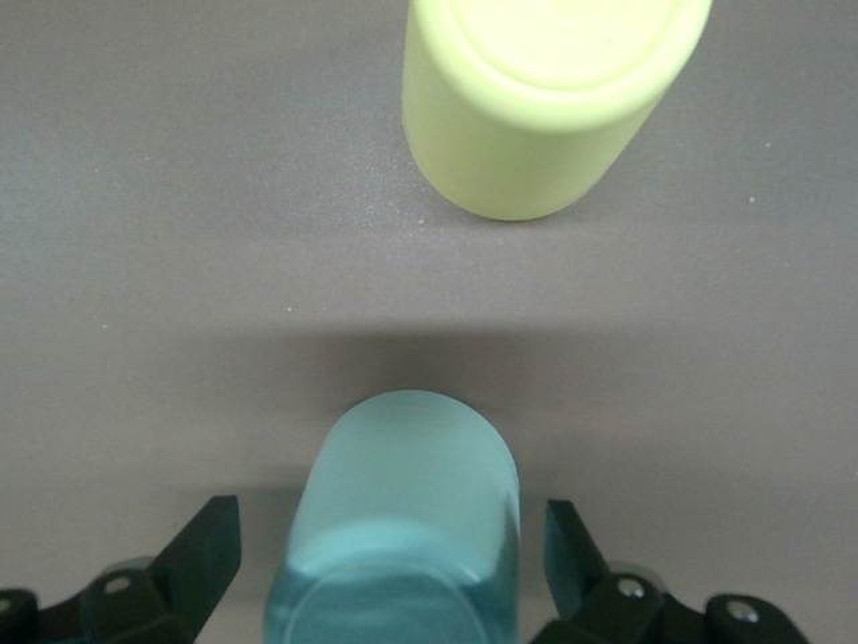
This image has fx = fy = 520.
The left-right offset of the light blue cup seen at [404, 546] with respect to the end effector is 0.004 m right.
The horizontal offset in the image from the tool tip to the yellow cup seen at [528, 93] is 0.028 m right.
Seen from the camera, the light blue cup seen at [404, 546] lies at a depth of 0.110 m.
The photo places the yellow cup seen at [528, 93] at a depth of 0.097 m.
